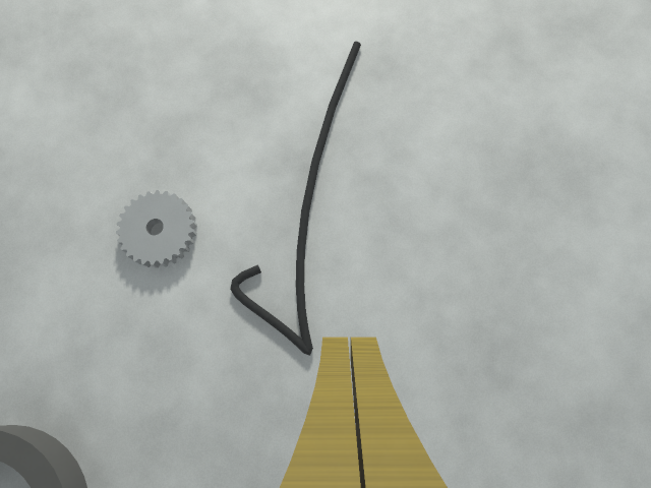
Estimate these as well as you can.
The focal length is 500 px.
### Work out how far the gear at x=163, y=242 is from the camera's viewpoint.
30.5 cm.

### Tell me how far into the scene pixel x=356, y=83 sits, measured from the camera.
34.1 cm.

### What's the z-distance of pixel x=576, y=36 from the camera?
34.8 cm.

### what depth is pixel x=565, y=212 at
31.5 cm.

